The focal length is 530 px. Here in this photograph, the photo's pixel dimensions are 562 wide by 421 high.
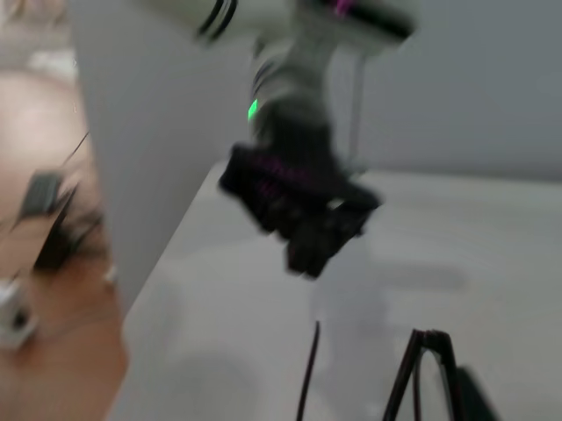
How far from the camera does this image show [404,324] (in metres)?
0.481

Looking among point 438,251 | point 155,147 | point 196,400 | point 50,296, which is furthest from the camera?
point 50,296

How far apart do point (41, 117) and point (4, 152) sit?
371 mm

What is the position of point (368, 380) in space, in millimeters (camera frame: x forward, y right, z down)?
(420, 64, 132)

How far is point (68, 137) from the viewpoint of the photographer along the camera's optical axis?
239.3 cm

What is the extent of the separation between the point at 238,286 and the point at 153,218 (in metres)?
0.379

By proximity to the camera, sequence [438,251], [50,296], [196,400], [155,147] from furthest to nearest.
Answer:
1. [50,296]
2. [155,147]
3. [438,251]
4. [196,400]

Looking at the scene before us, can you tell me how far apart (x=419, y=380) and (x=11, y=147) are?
2270 mm

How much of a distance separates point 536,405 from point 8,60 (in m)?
3.290

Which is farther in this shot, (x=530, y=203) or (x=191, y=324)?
(x=530, y=203)

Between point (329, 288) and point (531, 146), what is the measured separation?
0.425 metres

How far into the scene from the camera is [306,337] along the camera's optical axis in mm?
459

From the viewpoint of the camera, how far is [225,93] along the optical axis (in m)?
0.738

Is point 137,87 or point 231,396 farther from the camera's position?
point 137,87

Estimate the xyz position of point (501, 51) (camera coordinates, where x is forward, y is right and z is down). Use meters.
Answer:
(0.692, 0.277, -0.207)

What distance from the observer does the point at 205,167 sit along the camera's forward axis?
79.5 centimetres

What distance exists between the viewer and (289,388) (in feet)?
1.334

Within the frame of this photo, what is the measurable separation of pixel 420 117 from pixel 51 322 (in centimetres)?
118.3

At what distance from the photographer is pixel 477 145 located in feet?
2.512

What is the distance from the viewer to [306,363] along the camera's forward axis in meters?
0.432

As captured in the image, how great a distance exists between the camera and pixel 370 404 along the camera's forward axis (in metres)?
0.399

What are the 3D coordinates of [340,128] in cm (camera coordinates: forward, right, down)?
(76.2, 7.6, -12.0)
